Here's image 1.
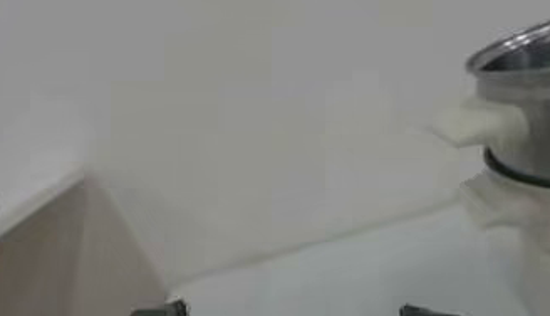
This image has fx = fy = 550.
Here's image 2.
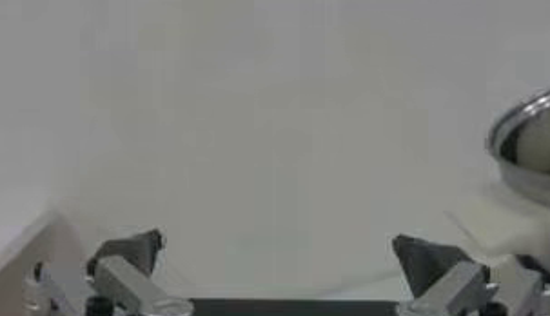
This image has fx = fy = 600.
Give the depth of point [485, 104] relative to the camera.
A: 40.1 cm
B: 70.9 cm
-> B
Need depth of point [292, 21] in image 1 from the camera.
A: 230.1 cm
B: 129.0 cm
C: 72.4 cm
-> C
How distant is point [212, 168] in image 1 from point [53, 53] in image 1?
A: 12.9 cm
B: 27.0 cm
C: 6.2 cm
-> B
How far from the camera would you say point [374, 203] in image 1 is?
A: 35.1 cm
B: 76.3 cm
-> B
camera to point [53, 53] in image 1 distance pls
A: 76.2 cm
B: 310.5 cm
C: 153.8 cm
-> A
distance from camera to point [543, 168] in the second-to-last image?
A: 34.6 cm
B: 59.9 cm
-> A
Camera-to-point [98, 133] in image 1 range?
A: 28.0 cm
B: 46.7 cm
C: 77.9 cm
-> C
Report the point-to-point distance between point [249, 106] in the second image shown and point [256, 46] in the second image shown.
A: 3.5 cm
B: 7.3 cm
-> B
